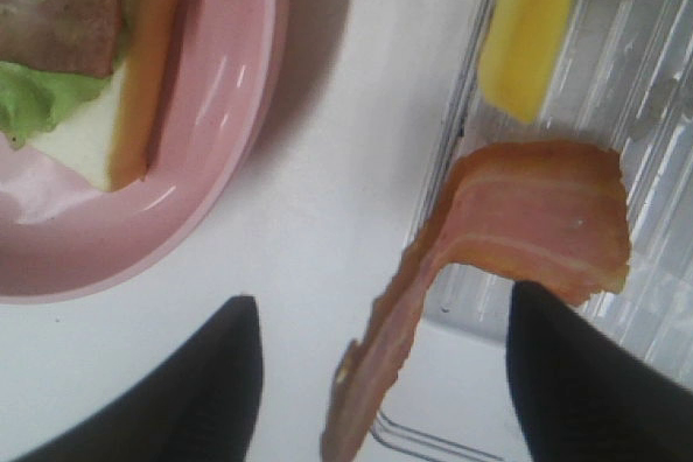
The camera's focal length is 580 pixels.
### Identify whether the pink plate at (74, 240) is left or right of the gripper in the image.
left

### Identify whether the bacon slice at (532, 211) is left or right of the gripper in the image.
right

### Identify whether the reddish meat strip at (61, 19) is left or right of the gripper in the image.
left

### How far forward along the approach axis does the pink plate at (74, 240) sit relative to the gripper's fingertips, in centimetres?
7.9 cm

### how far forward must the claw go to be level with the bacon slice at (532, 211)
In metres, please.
0.057 m

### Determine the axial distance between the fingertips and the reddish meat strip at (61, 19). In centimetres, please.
5.7 cm

